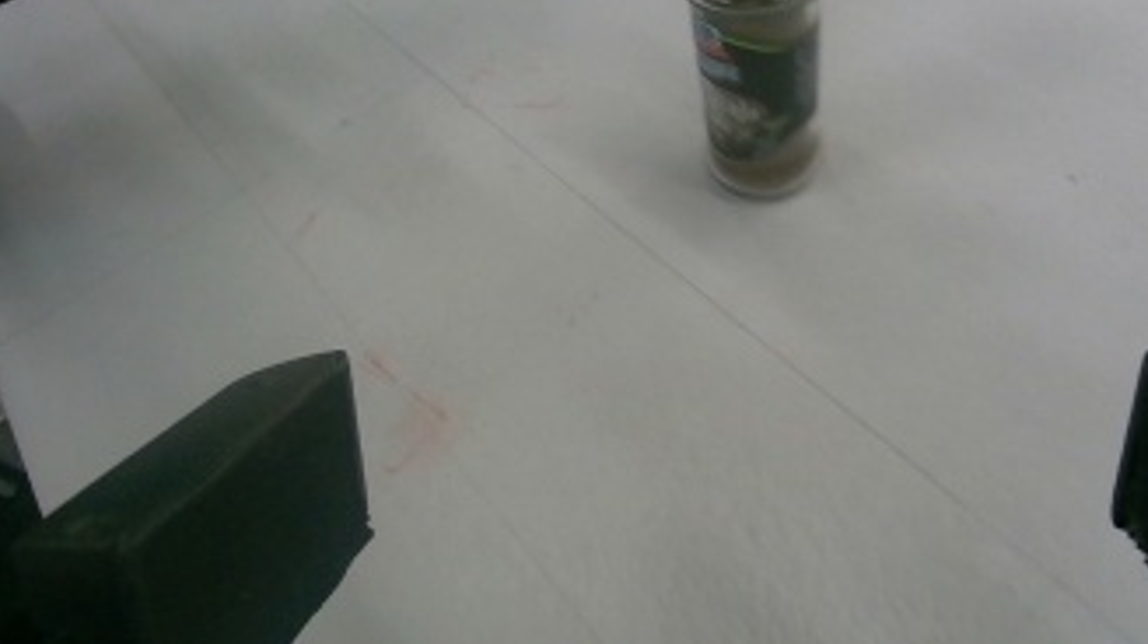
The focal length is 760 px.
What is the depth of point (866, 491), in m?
0.205
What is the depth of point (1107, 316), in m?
0.224
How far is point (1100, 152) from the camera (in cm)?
25.8
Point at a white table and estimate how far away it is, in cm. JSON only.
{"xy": [1009, 264], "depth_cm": 23.8}
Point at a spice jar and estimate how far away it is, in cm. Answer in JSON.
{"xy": [761, 61], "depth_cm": 21.6}
